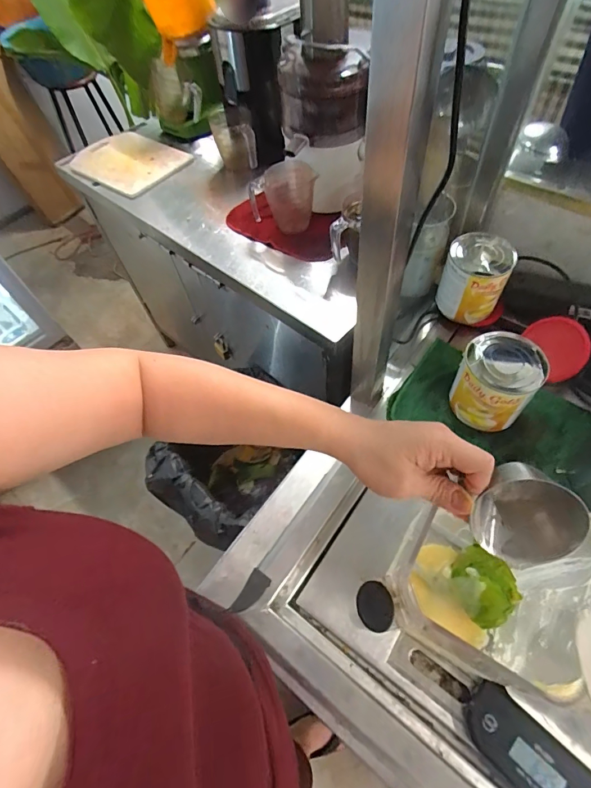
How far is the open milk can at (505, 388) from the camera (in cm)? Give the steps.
Opposite edges: (526, 339), (460, 421)
Real size ~ 15.0 cm
Size in the image = sqrt((526 - 460)**2 + (421 - 339)**2) = 105 px
Focal length ~ 400 px
Depth = focal length * real size / size in the image = 400 * 15.0 / 105 = 57.1 cm
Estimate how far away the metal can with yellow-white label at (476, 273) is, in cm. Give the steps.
Opposite edges: (493, 235), (451, 321)
Real size ~ 15.9 cm
Size in the image = sqrt((493 - 451)**2 + (321 - 235)**2) = 96 px
Depth = focal length * real size / size in the image = 400 * 15.9 / 96 = 66.2 cm
